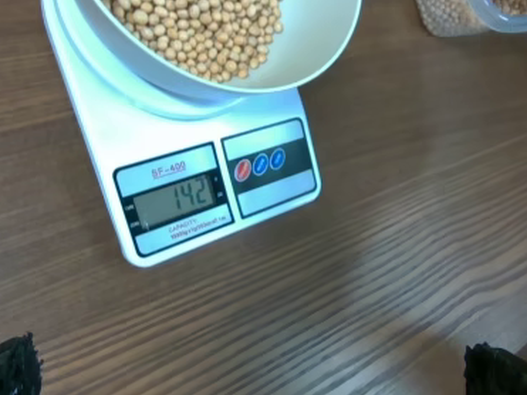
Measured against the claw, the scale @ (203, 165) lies left.
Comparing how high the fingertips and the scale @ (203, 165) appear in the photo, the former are lower.
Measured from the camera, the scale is 12 inches away.
